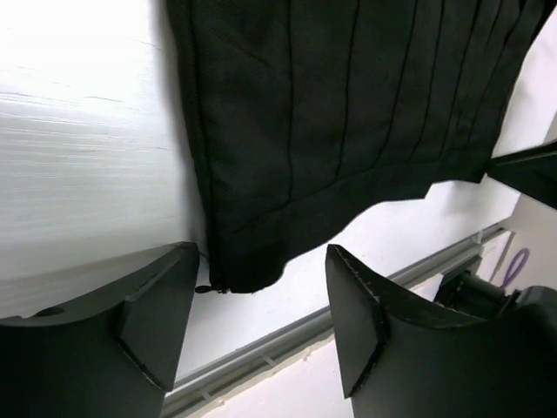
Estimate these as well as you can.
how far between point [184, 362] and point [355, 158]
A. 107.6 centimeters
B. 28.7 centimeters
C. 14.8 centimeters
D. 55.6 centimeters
C
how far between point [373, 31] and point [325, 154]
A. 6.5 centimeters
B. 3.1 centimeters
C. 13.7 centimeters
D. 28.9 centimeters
A
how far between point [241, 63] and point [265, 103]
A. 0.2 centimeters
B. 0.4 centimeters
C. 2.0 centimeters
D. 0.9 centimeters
C
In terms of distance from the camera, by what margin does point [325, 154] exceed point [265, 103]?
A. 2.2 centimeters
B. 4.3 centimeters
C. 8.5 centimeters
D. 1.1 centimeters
B
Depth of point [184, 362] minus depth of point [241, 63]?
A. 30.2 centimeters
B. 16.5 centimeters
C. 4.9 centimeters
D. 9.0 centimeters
C
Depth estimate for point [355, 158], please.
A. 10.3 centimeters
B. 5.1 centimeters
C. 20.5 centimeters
C
